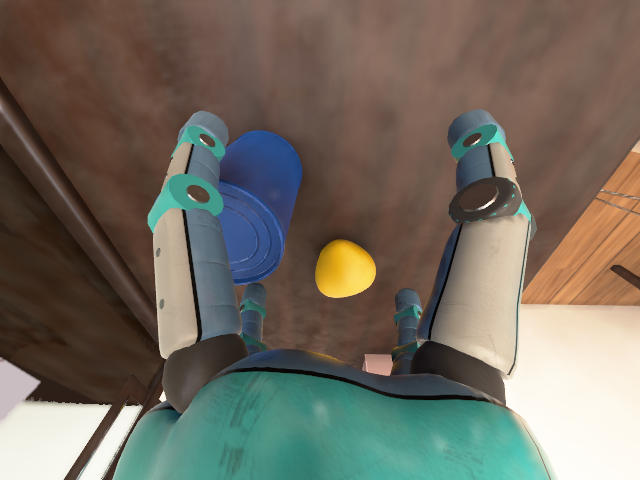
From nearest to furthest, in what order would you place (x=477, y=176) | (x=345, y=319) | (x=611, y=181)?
(x=477, y=176), (x=345, y=319), (x=611, y=181)

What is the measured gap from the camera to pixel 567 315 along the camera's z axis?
1.35 meters

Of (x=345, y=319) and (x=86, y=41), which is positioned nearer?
(x=86, y=41)

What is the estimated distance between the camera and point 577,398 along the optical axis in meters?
1.00

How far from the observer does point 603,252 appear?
3.833 feet

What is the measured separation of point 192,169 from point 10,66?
9.51 inches

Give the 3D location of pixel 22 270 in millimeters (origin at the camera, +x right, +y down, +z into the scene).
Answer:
(-269, 28, 206)

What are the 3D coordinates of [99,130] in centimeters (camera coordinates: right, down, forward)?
(-18.6, -9.2, 19.2)

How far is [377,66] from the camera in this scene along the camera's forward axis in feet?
0.53

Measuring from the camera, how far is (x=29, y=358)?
211 mm

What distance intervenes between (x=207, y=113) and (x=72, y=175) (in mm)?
230

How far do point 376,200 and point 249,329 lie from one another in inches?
6.41

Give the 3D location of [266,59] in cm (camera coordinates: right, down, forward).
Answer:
(-3.8, -12.8, 16.2)

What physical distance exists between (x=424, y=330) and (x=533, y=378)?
1553 mm

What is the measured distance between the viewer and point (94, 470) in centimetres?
26.8

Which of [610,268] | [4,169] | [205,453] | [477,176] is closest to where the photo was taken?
[205,453]

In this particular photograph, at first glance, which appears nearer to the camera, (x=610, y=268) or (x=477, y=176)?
(x=477, y=176)

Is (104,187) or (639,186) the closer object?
(104,187)

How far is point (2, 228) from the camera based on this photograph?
193mm

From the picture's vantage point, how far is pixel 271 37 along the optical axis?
0.507 ft

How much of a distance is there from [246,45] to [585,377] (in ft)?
5.82

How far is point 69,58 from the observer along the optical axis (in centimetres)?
16.4

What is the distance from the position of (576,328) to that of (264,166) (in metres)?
1.94
